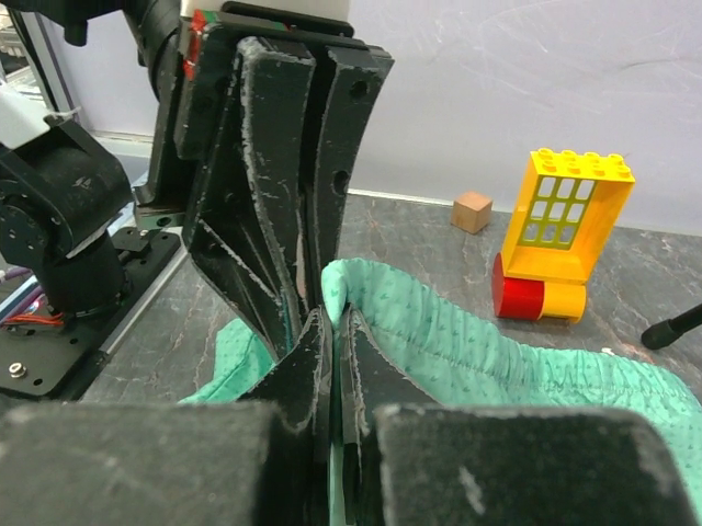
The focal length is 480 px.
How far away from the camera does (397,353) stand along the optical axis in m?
0.159

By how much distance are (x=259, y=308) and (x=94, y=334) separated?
0.252 meters

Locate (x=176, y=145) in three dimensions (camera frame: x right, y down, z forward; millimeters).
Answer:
(-60, -40, 161)

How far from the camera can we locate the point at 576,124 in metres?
0.530

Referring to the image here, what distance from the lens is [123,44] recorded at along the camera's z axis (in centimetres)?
59.3

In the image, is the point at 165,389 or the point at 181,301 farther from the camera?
the point at 181,301

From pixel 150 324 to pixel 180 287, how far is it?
0.156 feet

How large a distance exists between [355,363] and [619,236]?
0.488 metres

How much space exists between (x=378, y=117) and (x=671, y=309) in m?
0.370

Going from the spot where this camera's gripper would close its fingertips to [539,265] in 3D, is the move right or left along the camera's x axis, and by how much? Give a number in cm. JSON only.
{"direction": "right", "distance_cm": 15.4}

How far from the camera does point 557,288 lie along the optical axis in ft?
1.238

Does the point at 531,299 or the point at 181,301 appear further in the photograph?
the point at 181,301

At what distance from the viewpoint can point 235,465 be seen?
31mm

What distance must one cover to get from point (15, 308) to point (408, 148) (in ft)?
1.473

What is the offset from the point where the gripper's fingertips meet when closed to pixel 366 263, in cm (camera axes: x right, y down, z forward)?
(0.9, -1.7, -0.3)

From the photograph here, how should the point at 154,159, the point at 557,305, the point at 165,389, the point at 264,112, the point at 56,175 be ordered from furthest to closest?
the point at 557,305 → the point at 165,389 → the point at 56,175 → the point at 154,159 → the point at 264,112

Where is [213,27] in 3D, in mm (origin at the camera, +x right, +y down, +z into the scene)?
(-39, -66, 132)

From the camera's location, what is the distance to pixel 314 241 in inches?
6.70

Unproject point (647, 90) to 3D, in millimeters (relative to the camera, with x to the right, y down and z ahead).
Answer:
(308, -179, 493)

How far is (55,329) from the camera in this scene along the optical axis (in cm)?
37.2

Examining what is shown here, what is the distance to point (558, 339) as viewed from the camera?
38.6 centimetres

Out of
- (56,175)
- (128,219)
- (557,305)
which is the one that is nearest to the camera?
(56,175)

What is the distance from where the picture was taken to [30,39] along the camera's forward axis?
1.875 ft

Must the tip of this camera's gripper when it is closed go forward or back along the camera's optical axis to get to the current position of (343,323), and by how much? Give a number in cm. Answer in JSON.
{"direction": "back", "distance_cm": 2.2}

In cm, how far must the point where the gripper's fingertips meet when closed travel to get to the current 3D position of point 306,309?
2.2

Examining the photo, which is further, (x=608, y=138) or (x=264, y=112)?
(x=608, y=138)

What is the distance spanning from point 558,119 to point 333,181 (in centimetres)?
45.2
